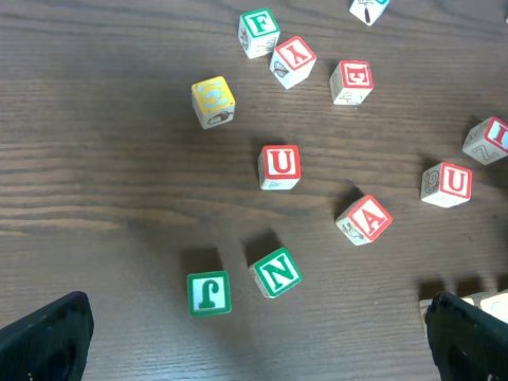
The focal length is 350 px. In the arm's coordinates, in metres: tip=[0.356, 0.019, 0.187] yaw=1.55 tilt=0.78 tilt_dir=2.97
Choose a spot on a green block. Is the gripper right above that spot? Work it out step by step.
Green block: at (207, 284)
Spot straight below the gripper: (221, 306)
Offset right in the image ≈ -0.010 m
Offset up in the image ≈ 0.016 m
Image right, in the arm's axes = (cos(yaw), sin(yaw)) = (cos(1.55), sin(1.55)) = (0.021, 1.000)
Image up, in the arm's axes = (-sin(yaw), cos(yaw)) = (-1.000, 0.021)
Move = offset right * image right + offset up * image up = -0.010 * (0.021, 1.000) + 0.016 * (-1.000, 0.021) = (-0.016, -0.010) m
Target = tip + move = (0.356, 0.019) + (-0.016, -0.010) = (0.340, 0.009) m
Distance to move = sqrt((-0.016)^2 + (-0.010)^2) = 0.019 m
Lined up (within 0.02 m)? 0.019 < 0.02, so yes
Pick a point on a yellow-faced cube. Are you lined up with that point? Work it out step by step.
Yellow-faced cube: at (213, 95)
Spot straight below the gripper: (221, 306)
Offset right in the image ≈ -0.014 m
Offset up in the image ≈ 0.172 m
Image right, in the arm's axes = (cos(yaw), sin(yaw)) = (cos(1.55), sin(1.55)) = (0.021, 1.000)
Image up, in the arm's axes = (-sin(yaw), cos(yaw)) = (-1.000, 0.021)
Move = offset right * image right + offset up * image up = -0.014 * (0.021, 1.000) + 0.172 * (-1.000, 0.021) = (-0.172, -0.010) m
Target = tip + move = (0.356, 0.019) + (-0.172, -0.010) = (0.184, 0.009) m
Distance to move = sqrt((-0.172)^2 + (-0.010)^2) = 0.172 m
Lined up (within 0.02 m)? 0.172 >= 0.02, so no
